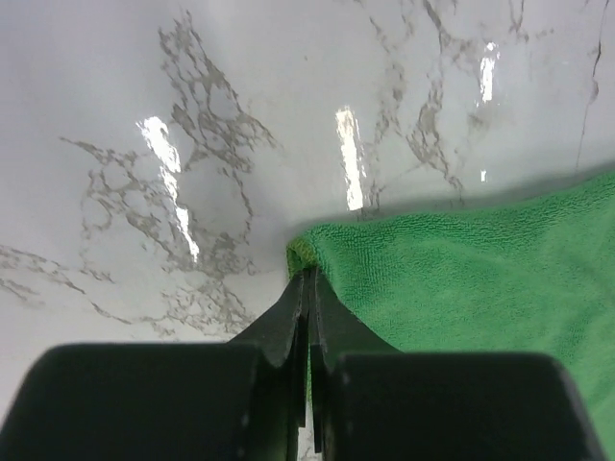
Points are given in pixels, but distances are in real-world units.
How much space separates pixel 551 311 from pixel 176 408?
0.216m

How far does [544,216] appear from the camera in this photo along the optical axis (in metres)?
0.165

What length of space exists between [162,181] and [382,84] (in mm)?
86

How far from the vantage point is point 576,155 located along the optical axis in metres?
0.163

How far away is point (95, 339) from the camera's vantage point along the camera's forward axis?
0.511 ft

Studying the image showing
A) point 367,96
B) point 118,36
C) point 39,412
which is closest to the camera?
point 39,412

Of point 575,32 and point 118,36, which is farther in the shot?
point 575,32

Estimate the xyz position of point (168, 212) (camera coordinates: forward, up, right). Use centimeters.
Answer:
(13.9, 0.7, -5.3)

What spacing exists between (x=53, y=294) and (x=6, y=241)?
2.5 cm

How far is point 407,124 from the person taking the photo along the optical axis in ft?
0.466

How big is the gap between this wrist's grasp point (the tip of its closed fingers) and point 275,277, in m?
0.018

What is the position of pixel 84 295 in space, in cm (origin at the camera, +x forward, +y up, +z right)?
(14.6, -2.5, -9.0)

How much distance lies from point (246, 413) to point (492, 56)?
0.492ft

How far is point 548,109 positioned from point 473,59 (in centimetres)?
4.2

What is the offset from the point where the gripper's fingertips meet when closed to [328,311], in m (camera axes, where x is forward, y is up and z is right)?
(-0.049, -0.003, 0.006)

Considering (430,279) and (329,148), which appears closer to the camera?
(329,148)

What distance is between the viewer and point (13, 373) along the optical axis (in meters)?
0.155

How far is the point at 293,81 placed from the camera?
0.128 m

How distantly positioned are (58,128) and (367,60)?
0.342 ft

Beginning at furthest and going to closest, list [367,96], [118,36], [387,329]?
[387,329] > [367,96] > [118,36]

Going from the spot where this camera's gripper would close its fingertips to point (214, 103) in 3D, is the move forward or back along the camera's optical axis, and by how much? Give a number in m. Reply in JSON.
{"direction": "back", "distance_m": 0.024}

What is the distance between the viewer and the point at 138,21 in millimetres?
111

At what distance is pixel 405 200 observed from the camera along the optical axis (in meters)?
0.156

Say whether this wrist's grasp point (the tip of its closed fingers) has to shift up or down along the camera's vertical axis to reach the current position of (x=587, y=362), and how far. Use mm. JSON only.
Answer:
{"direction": "down", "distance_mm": 59}

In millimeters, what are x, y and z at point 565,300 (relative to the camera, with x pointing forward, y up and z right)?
(194, -36, 131)

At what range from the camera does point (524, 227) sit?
165 mm

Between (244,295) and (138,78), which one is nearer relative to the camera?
(138,78)
